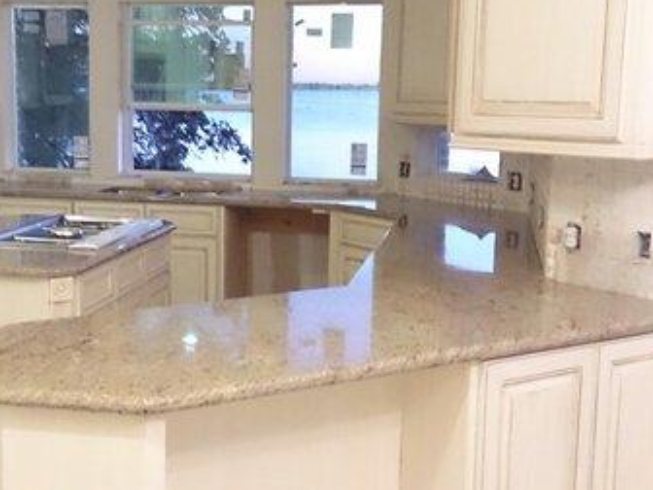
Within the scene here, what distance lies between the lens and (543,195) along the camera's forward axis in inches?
156

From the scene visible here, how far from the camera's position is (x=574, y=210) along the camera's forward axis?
10.9 ft

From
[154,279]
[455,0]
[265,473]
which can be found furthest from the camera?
[154,279]

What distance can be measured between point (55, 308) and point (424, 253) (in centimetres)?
142

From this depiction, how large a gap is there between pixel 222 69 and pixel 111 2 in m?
0.80

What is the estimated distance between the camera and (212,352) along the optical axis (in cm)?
234

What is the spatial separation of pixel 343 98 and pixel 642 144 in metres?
3.61

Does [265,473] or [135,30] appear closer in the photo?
[265,473]

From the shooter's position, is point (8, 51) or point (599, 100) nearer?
point (599, 100)

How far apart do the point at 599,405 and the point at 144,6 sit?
4.45 m

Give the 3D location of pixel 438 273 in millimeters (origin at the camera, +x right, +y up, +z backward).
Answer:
(378, -96, -3548)

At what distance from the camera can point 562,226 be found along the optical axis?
335 cm

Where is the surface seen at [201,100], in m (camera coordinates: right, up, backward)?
(-0.79, 0.91, -6.44)

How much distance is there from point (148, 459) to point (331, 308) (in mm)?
932

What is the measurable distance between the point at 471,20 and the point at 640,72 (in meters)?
0.53

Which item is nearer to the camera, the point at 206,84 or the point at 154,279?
the point at 154,279

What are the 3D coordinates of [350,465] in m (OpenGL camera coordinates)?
(0.06, -0.58, -2.72)

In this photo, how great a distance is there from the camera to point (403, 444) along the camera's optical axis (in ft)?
9.18

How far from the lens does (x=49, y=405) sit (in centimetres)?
199

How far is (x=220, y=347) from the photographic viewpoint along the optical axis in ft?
7.86

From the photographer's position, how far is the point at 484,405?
8.49ft

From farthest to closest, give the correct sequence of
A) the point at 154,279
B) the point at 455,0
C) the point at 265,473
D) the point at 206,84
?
the point at 206,84
the point at 154,279
the point at 455,0
the point at 265,473

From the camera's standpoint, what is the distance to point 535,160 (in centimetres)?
472
